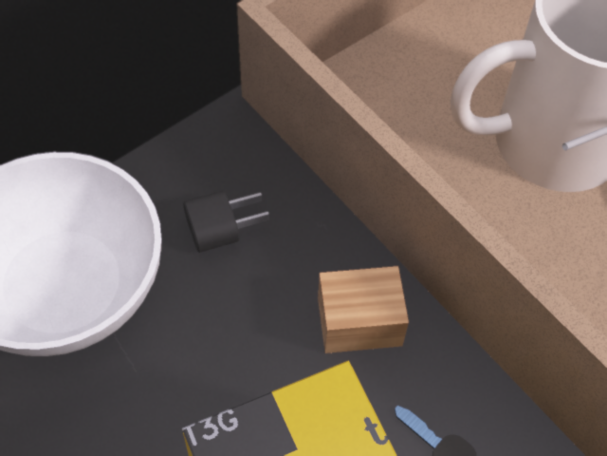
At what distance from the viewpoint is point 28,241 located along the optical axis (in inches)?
19.81

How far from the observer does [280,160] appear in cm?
54.0

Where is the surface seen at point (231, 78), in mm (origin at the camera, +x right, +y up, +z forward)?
(-74, 154, 990)

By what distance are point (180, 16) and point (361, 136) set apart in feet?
1.479

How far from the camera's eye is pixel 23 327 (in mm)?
477

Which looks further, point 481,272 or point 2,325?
point 2,325

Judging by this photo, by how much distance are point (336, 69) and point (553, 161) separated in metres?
0.142

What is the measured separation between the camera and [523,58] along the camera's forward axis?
470 mm

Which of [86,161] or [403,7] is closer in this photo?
[86,161]

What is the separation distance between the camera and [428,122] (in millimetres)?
553

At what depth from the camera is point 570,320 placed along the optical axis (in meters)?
0.407

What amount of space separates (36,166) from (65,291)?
65 millimetres

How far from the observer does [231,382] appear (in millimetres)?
469

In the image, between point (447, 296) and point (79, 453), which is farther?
point (447, 296)

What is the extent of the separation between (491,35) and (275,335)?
0.790 ft

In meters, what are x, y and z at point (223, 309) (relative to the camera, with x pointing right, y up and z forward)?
(-0.041, -0.041, 0.490)

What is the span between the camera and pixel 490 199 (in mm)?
526
